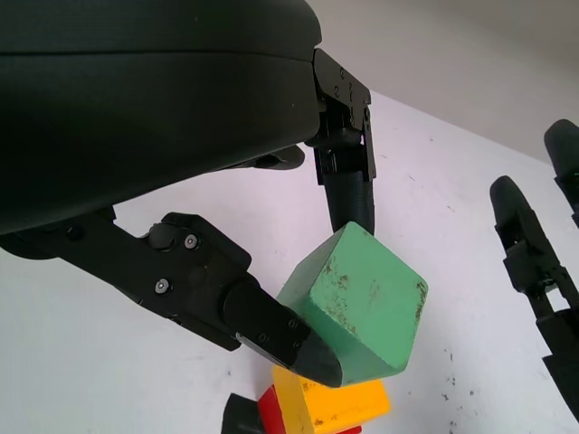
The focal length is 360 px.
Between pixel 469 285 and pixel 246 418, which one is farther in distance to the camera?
pixel 469 285

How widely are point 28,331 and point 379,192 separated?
0.366 metres

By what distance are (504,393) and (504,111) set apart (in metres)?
0.440

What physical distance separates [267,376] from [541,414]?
26.3 centimetres

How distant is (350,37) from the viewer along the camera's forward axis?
1.733ft

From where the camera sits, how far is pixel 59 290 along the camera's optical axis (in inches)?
10.44

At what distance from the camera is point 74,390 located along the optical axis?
233 millimetres

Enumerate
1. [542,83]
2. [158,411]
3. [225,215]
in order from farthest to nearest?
[542,83] > [225,215] > [158,411]

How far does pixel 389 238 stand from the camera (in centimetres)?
39.6

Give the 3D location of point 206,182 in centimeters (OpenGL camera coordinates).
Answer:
(-8.7, 3.3, -37.5)

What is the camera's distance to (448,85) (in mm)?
557

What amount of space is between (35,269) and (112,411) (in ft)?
0.402

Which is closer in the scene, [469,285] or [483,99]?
[469,285]

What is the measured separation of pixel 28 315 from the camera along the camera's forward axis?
25.0cm

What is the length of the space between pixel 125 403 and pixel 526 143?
0.679 meters

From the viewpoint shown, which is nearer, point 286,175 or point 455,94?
point 286,175

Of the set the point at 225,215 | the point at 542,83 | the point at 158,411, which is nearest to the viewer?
the point at 158,411

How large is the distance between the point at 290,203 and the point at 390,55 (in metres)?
0.312

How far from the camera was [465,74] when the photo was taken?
542 mm

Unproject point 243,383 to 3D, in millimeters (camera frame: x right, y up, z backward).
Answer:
(-34, -128, -265)

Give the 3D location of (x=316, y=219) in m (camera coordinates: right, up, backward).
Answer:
(0.030, -0.006, -0.389)

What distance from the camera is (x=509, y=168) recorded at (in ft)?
1.820

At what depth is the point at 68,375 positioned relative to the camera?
23.6cm
